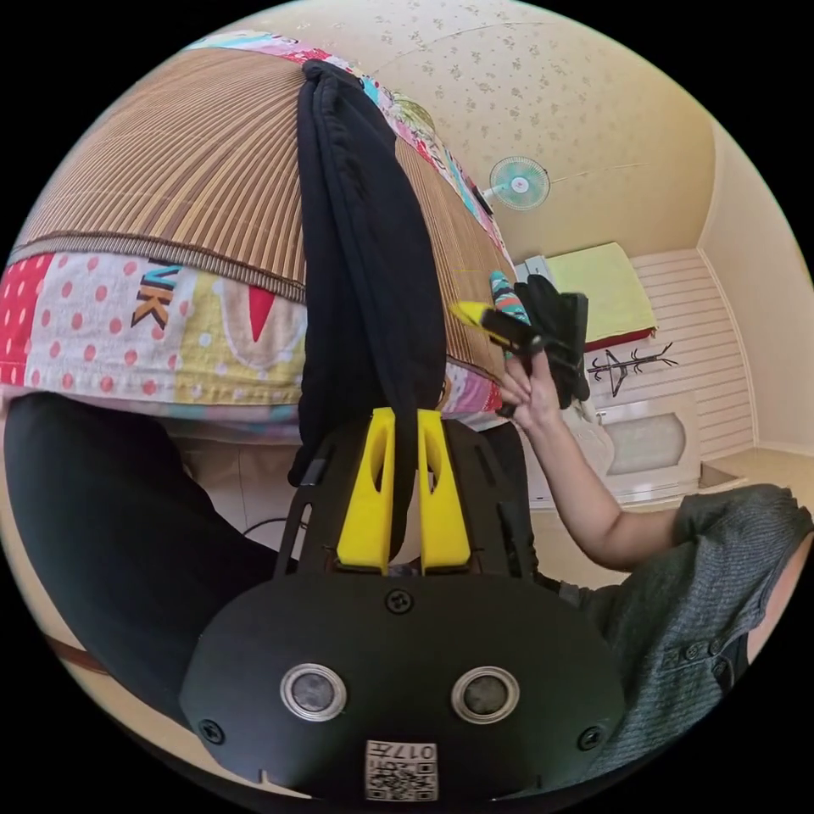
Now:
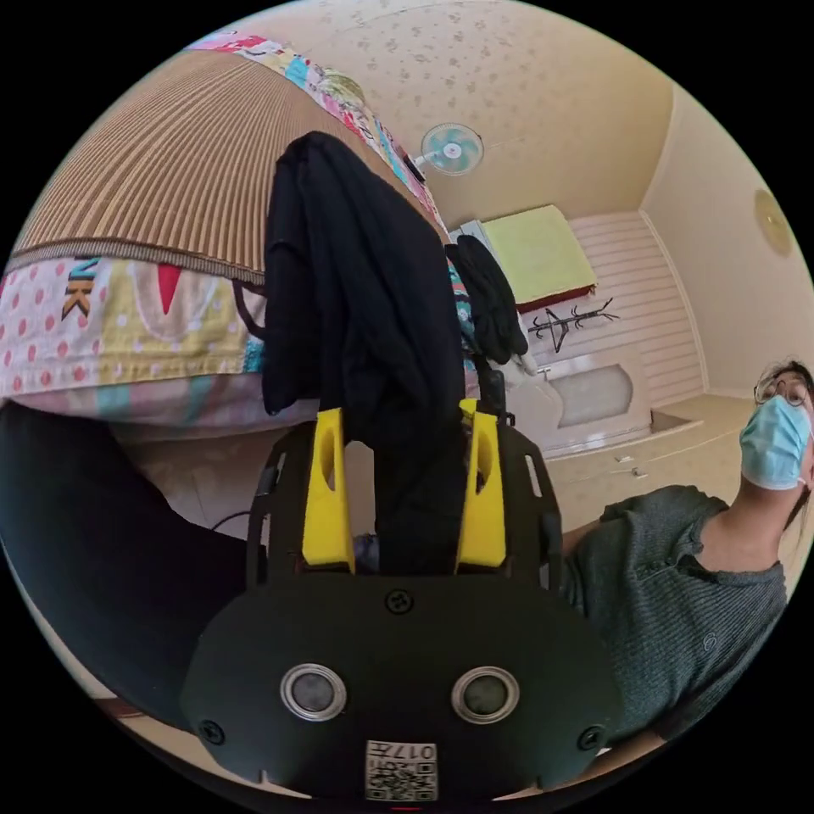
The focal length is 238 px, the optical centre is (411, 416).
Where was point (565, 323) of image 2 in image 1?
[624, 366]
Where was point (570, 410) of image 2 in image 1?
[621, 458]
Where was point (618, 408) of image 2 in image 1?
[669, 459]
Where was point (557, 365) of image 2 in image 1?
[613, 409]
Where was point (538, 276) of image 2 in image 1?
[599, 316]
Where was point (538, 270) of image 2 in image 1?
[600, 309]
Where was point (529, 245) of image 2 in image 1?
[592, 283]
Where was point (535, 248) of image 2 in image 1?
[598, 286]
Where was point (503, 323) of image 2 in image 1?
[570, 372]
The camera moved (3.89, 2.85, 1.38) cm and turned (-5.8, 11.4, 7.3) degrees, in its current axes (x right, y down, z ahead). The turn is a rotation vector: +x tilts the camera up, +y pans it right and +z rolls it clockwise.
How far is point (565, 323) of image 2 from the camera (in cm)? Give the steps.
In image 1: (624, 366)
Lens distortion: too large to triangulate
Depth by eye ~ 187.1 cm
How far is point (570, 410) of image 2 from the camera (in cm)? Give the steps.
In image 1: (621, 458)
Lens distortion: too large to triangulate
Depth by eye ~ 205.0 cm
